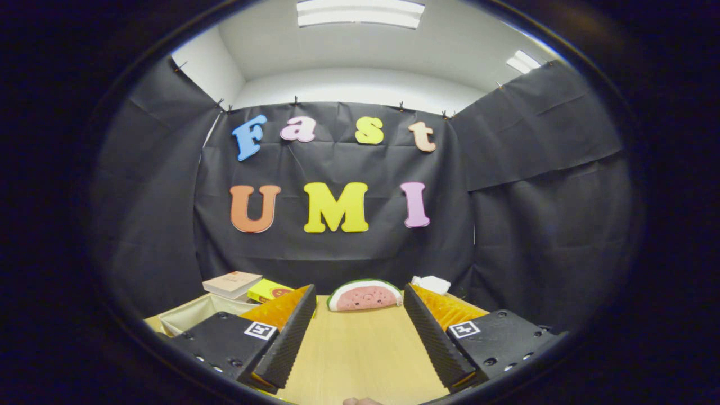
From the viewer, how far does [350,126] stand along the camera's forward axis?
1.187 metres

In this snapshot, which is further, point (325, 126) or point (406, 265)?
point (325, 126)

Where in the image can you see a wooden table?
(360, 349)

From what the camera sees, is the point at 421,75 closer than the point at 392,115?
No

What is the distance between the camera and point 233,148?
104.1 centimetres

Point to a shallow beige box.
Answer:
(194,316)

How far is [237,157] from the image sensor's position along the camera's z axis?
1032mm

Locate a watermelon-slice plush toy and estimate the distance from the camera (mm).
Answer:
[364, 296], 612 mm

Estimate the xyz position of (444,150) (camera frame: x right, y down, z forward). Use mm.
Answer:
(596, -477, 1227)

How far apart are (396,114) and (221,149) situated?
1.427 meters

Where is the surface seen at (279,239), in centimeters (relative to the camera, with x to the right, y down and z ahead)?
(-48.2, 22.3, 92.6)

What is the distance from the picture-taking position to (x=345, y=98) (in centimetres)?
128.7

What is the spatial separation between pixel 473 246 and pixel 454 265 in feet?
0.682

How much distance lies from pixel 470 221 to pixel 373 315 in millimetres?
933

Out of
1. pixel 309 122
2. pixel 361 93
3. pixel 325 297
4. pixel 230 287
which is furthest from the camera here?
pixel 361 93

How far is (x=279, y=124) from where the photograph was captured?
1.120 m

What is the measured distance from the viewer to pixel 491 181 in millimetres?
942

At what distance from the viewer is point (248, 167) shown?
1024 mm

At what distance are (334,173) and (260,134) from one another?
2.307ft

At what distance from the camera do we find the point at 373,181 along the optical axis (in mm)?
1104
